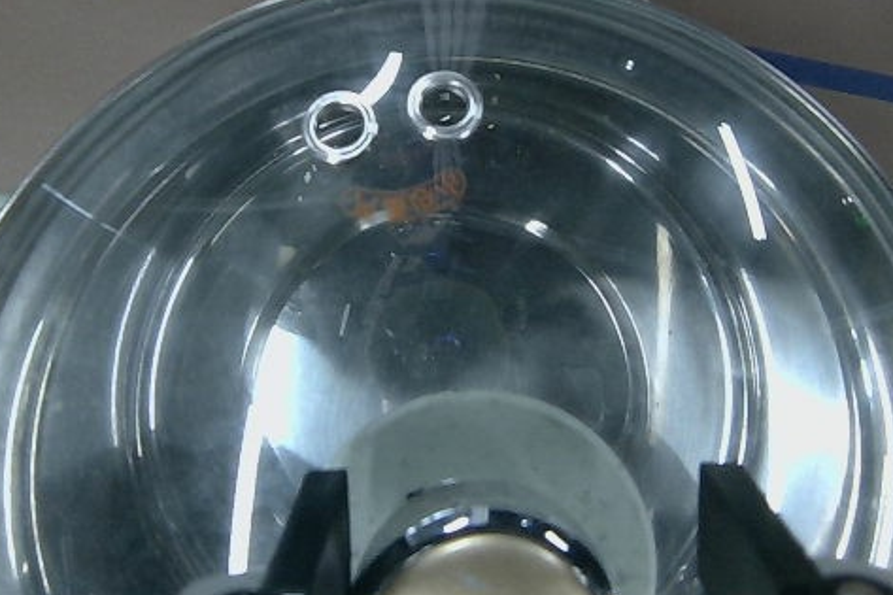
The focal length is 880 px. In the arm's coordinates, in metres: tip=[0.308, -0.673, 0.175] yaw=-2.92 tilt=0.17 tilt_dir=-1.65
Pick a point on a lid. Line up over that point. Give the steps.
Lid: at (457, 201)
Going straight down, the gripper lands at: (523, 507)
Offset right in the image ≈ -0.008 m
Offset up in the image ≈ 0.058 m
Image right, in the arm's axes = (cos(yaw), sin(yaw)) = (cos(-2.92), sin(-2.92)) = (-0.976, -0.220)
Image up, in the arm's axes = (-sin(yaw), cos(yaw)) = (0.220, -0.976)
Move = offset right × image right + offset up × image up = -0.008 × (-0.976, -0.220) + 0.058 × (0.220, -0.976) = (0.021, -0.055) m
New position = tip + move = (0.308, -0.673) + (0.021, -0.055) = (0.329, -0.728) m
Distance to move = √(0.021² + (-0.055)²) = 0.059 m
Lined up before moving (within 0.02 m)? 0.059 ≥ 0.02, so no
